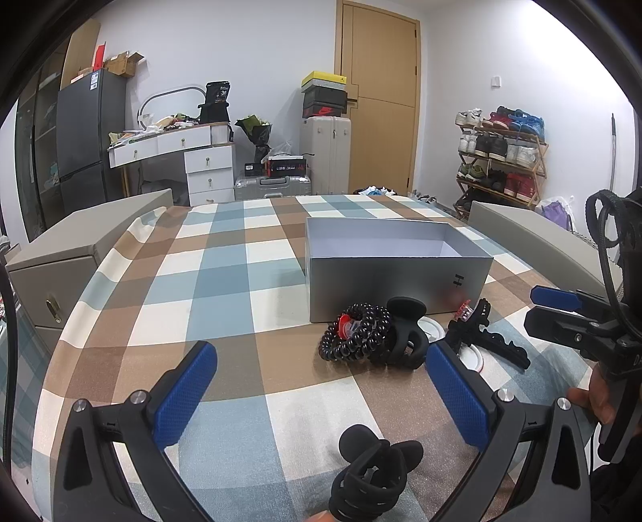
What's the distance to the surface at (476, 90) from the camera position? Round it. Answer in a sentence. The surface at (476, 90) has a depth from the camera of 4 feet.
Report the depth difference of the surface at (208, 141) with respect to the surface at (124, 331). Round it. Answer in a sentence. The depth of the surface at (208, 141) minus the depth of the surface at (124, 331) comes out to 4 feet.
So how far away from us is the surface at (246, 76) in this picture? Round it. Answer in a sentence. The surface at (246, 76) lies at roughly 5 feet from the camera.
Under 0.9 feet from the camera, the surface at (340, 400)? Answer yes or no. Yes.
